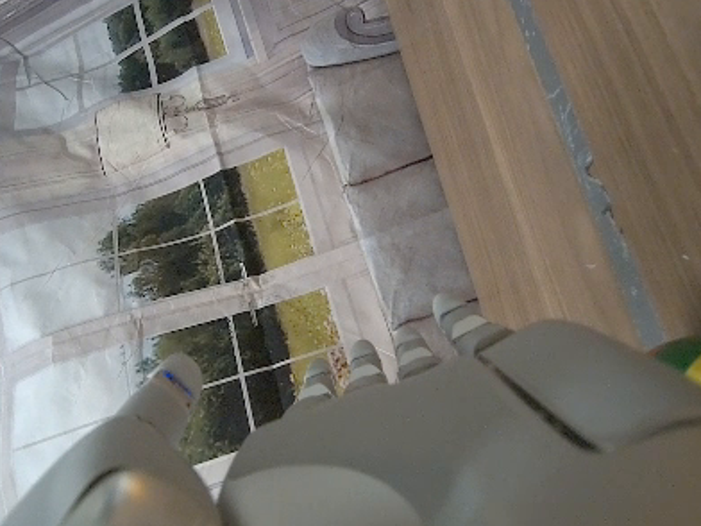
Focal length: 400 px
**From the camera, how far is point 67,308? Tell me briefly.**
Point 67,308 sits about 45.6 cm away.

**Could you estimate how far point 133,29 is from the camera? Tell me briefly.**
That's 64.7 cm.

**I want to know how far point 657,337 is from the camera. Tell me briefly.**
Its depth is about 22.0 cm.

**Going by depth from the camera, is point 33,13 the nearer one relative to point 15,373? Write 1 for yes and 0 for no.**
0

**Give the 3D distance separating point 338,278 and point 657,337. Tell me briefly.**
Approximately 33.2 cm.

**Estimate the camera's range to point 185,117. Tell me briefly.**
Estimated at 57.6 cm.

